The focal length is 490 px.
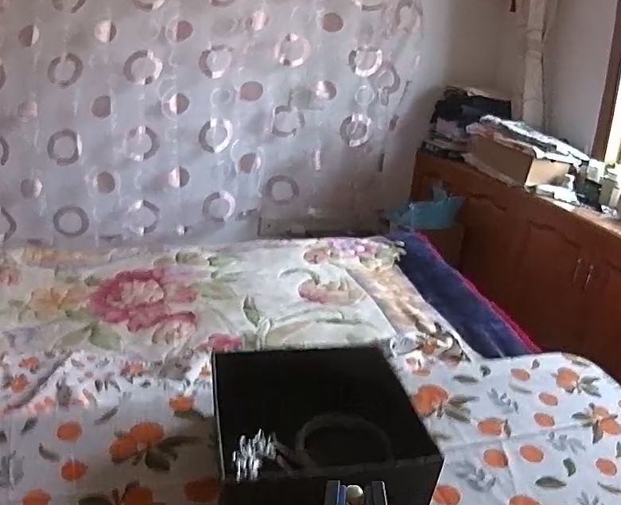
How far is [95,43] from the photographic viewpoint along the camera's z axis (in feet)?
5.69

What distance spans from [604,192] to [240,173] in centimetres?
152.6

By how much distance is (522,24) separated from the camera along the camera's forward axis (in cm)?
197.8

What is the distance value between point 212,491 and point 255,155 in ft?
6.42

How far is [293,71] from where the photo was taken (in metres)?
2.05

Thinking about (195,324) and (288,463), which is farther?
(195,324)

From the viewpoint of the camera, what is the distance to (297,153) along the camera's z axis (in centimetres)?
219.2

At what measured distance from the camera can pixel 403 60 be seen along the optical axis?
2166 mm

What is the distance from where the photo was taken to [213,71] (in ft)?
6.39

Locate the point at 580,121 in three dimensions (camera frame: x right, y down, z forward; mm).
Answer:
(1156, -651, 1892)

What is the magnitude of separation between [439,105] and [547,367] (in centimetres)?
206.2

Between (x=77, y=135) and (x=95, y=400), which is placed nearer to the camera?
(x=95, y=400)

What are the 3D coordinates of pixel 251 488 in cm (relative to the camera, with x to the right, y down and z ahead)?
(-3.2, 12.0, 22.9)

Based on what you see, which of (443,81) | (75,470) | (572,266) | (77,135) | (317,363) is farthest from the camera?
(443,81)

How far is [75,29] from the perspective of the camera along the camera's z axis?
1681mm

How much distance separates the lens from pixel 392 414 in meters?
0.33

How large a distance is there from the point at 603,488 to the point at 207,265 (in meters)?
1.14

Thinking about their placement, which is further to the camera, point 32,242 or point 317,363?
point 32,242

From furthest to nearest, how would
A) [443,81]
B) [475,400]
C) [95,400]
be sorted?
[443,81], [95,400], [475,400]

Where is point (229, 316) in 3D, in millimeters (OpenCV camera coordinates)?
(-181, 137, 1075)

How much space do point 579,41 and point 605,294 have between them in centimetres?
124.1

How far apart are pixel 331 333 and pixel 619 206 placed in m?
1.32

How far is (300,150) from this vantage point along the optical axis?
2.19m
